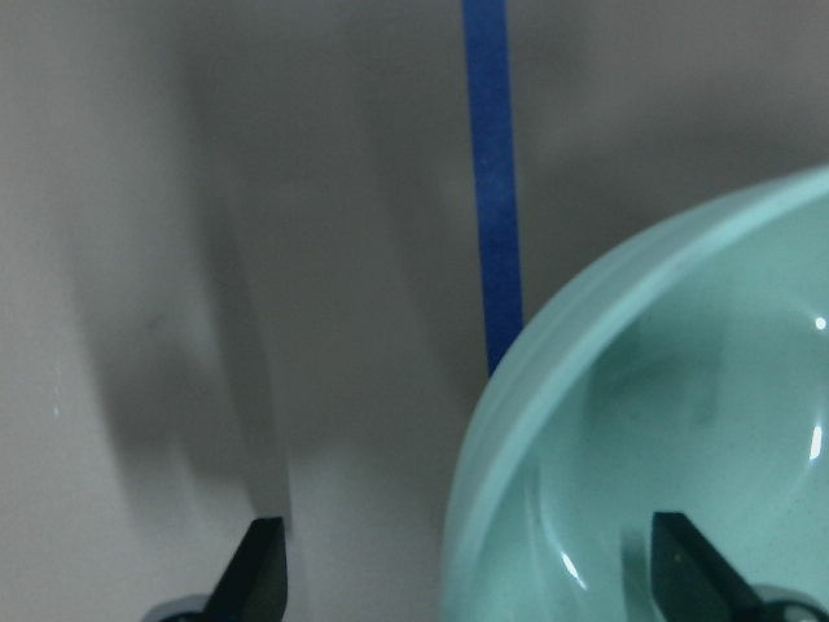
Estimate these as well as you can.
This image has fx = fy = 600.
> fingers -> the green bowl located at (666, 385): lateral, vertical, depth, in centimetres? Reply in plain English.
Roughly 5.1 cm right, 3.9 cm up and 0.1 cm back.
